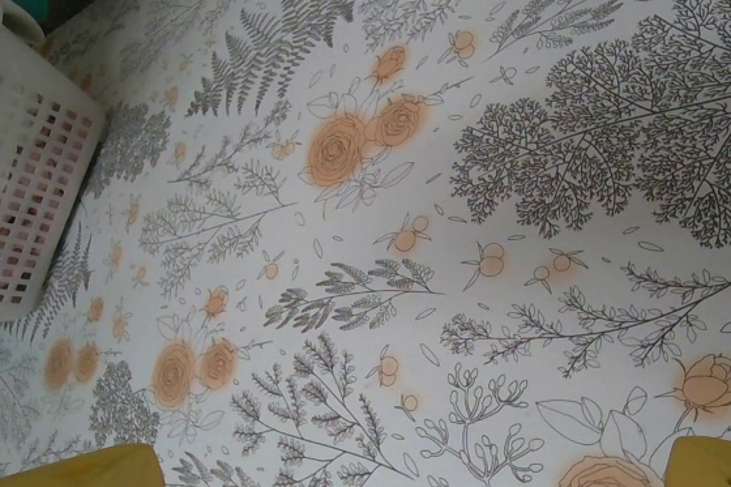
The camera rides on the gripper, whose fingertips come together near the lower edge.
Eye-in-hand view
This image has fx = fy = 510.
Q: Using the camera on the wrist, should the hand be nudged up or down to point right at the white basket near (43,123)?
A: Up, in the image.
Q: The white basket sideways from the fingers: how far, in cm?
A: 27.6 centimeters to the left.
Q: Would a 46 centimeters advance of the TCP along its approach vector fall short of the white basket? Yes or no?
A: no
